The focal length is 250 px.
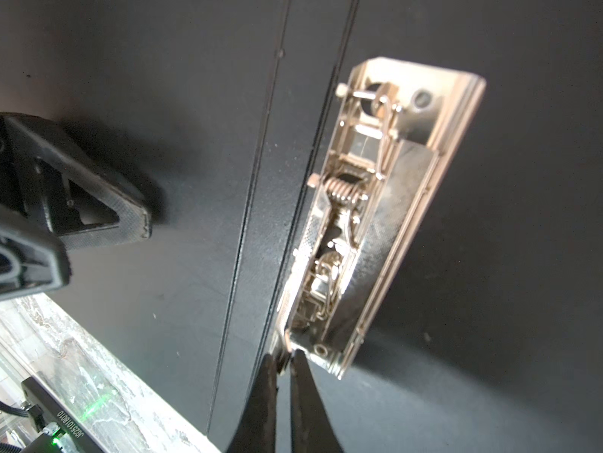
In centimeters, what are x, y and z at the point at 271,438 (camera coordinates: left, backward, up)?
(0.7, -6.0, -4.7)

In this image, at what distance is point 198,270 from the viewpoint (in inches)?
4.64

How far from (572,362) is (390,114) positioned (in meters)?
0.076

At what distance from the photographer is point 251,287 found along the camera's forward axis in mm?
107

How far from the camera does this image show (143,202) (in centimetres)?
11.1

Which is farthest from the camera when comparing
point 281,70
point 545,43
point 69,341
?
point 69,341

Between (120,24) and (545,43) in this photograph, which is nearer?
(545,43)

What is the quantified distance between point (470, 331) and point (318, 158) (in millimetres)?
66

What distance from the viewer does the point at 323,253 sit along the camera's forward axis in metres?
0.084

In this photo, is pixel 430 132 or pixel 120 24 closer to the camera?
pixel 430 132

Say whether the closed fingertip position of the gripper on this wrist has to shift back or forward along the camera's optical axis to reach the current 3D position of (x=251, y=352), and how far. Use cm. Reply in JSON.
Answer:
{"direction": "forward", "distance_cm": 2.4}

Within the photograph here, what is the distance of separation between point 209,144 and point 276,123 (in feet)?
0.098

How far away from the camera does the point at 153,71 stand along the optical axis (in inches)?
3.73

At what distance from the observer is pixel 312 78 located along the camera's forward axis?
7.5 centimetres

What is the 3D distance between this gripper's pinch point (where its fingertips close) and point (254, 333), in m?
0.024

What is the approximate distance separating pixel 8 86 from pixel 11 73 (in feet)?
0.038

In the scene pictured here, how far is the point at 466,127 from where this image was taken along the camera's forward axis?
0.064 m

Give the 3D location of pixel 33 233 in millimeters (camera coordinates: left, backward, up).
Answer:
(82, -71, -2)

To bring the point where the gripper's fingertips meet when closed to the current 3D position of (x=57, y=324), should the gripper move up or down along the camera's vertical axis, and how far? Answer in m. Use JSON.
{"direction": "down", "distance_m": 0.036}

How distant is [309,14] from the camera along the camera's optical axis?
0.229 feet

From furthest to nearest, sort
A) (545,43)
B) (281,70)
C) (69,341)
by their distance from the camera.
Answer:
(69,341)
(281,70)
(545,43)

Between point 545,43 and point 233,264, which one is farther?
point 233,264

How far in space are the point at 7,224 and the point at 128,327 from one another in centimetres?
11.5

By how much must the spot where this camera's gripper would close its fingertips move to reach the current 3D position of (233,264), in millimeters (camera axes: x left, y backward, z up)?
(21, -13, 33)

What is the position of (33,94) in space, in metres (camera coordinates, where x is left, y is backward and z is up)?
(0.154, -0.131, 0.071)

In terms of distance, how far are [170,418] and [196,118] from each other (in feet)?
0.635

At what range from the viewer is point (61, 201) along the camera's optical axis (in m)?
0.122
